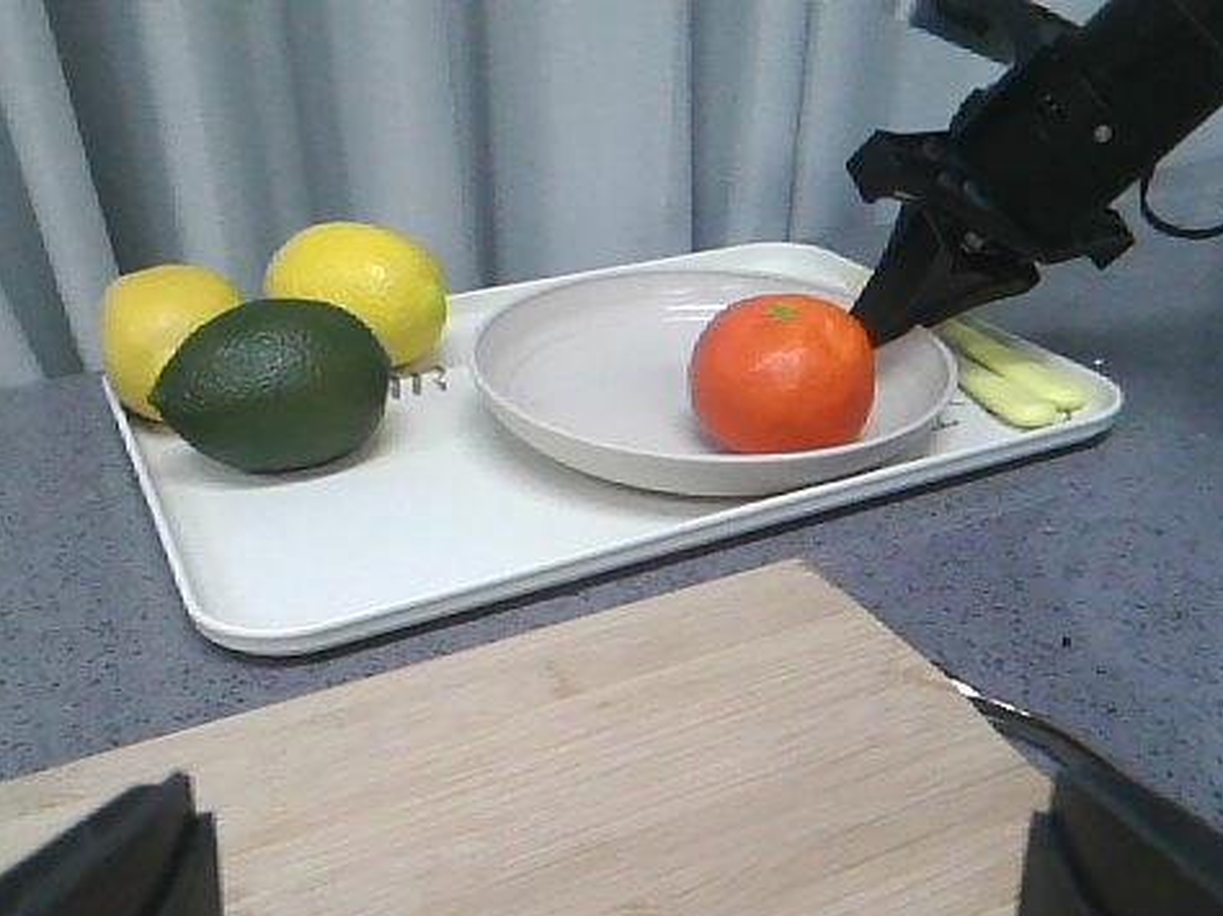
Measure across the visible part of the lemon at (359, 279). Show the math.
Real size: about 7.7 cm
Edge pixels: (290, 238), (443, 328)
Size in the image = sqrt((443 - 290)^2 + (328 - 238)^2) = 178 px
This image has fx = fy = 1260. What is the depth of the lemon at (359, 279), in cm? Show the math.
Depth = focal length * real size / size in the image = 1260 * 7.7 / 178 = 54.5 cm
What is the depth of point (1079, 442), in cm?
51.1
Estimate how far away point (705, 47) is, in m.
0.710
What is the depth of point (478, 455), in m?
0.509
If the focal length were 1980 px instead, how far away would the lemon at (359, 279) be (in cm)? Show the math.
Depth = focal length * real size / size in the image = 1980 * 7.7 / 178 = 85.7 cm
